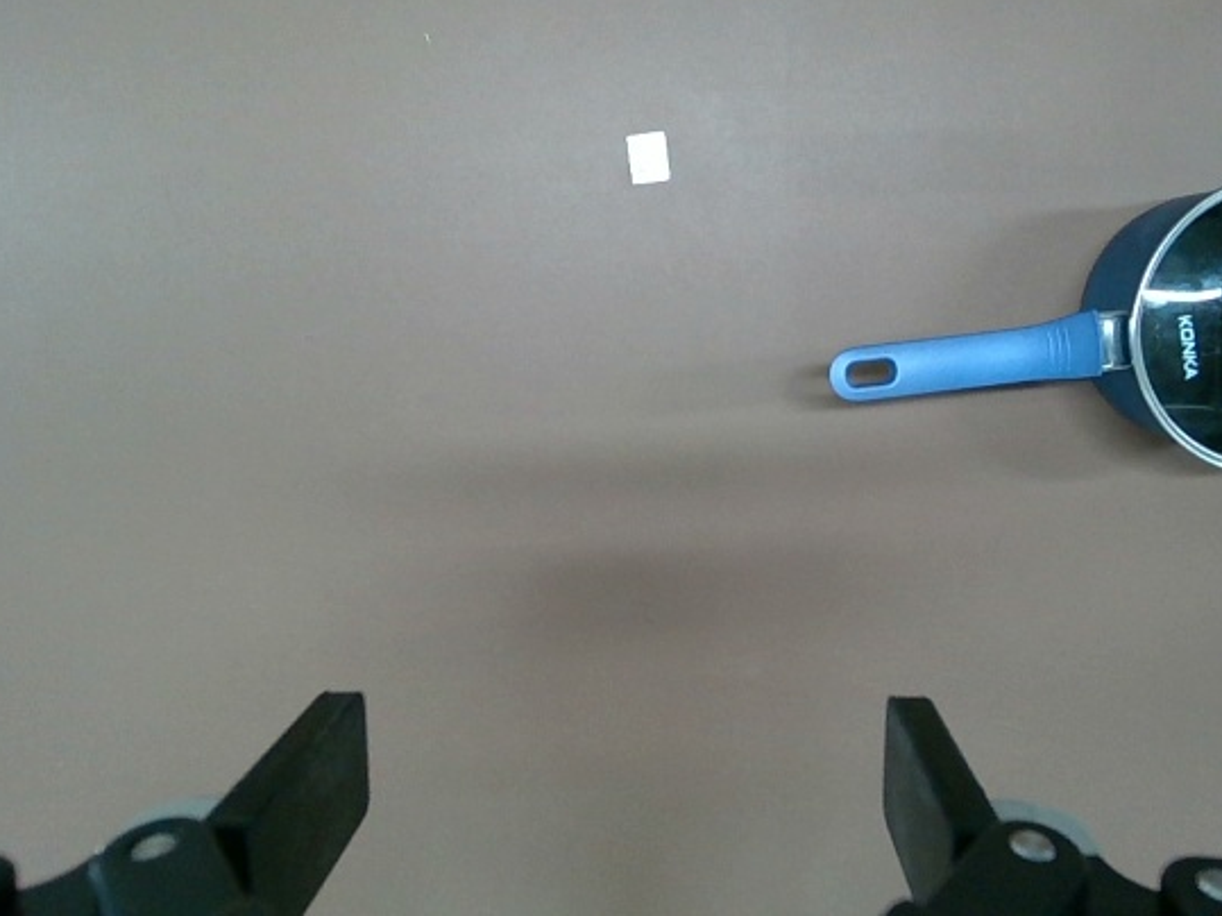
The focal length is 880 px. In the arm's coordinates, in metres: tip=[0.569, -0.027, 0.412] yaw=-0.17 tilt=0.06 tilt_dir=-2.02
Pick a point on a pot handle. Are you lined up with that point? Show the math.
Pot handle: pixel (1064, 348)
Spot straight below the gripper: (679, 385)
Error right in the image ≈ 0.218 m
Error up in the image ≈ 0.028 m
Image right, in the arm's axes = (cos(yaw), sin(yaw)) = (cos(-0.17), sin(-0.17)) = (0.986, -0.169)
Image up, in the arm's axes = (-sin(yaw), cos(yaw)) = (0.169, 0.986)
Move = error right * image right + error up * image up = 0.218 * (0.986, -0.169) + 0.028 * (0.169, 0.986) = (0.220, -0.009) m
Target = tip + move = (0.569, -0.027) + (0.220, -0.009) = (0.789, -0.036) m
Length of the move = sqrt(0.220^2 + (-0.009)^2) = 0.220 m
Lined up (within 0.02 m)? 0.220 >= 0.02, so no
